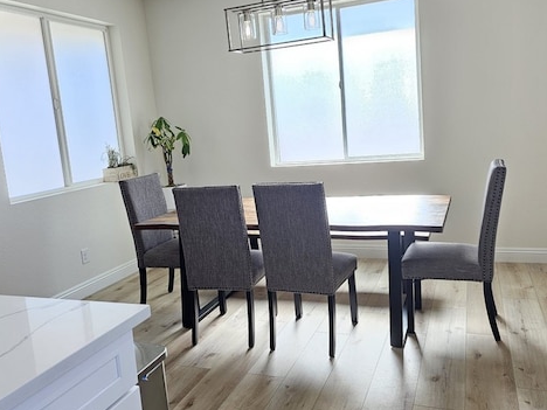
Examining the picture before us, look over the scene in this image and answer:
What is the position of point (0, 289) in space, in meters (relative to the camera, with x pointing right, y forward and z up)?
(-1.86, 3.37, -0.57)

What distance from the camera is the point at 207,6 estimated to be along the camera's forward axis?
4.63 m

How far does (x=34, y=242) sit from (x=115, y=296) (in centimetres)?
77

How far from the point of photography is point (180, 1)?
4.72m

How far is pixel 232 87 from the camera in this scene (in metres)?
4.68

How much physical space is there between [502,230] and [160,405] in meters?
3.42

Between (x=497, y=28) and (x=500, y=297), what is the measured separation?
206 cm

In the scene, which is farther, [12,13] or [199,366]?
[12,13]

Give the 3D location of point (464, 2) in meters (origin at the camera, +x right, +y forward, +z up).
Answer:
(1.51, 3.83, 1.60)

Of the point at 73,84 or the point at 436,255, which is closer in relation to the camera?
the point at 436,255

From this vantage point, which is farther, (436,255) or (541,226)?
(541,226)

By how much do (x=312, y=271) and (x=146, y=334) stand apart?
1.22 m

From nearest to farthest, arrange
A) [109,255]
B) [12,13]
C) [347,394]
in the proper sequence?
1. [347,394]
2. [12,13]
3. [109,255]

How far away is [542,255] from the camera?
3.96 m

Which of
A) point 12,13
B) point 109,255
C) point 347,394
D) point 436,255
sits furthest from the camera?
point 109,255

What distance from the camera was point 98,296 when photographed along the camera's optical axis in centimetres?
406

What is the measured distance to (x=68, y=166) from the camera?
404cm

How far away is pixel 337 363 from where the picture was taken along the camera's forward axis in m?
2.63

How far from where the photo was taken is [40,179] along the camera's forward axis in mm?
3794

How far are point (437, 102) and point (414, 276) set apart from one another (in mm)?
1876

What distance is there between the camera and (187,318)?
322 centimetres

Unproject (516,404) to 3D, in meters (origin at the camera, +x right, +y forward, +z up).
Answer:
(1.06, 2.15, -0.87)

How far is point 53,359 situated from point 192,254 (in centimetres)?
196
